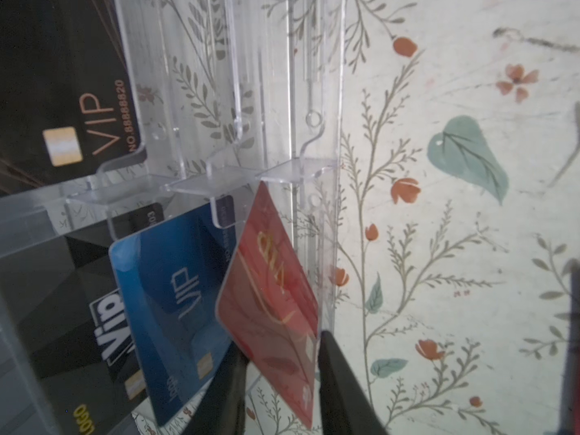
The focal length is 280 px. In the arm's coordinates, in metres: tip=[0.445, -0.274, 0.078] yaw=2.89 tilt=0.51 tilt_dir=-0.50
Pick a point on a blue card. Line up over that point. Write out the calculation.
Blue card: pixel (177, 305)
Spot straight below the gripper: (334, 257)
Error right in the image ≈ -0.043 m
Error up in the image ≈ 0.003 m
Image right, in the arm's axes = (cos(yaw), sin(yaw)) = (cos(2.89), sin(2.89)) = (-0.969, 0.249)
Image up, in the arm's axes = (-sin(yaw), cos(yaw)) = (-0.249, -0.969)
Move = error right × image right + error up × image up = -0.043 × (-0.969, 0.249) + 0.003 × (-0.249, -0.969) = (0.041, -0.014) m
Goal = tip + move = (0.445, -0.274) + (0.041, -0.014) = (0.486, -0.288) m
Distance to move = √(0.041² + (-0.014)²) = 0.043 m
Already lined up (within 0.02 m)? 0.043 ≥ 0.02, so no
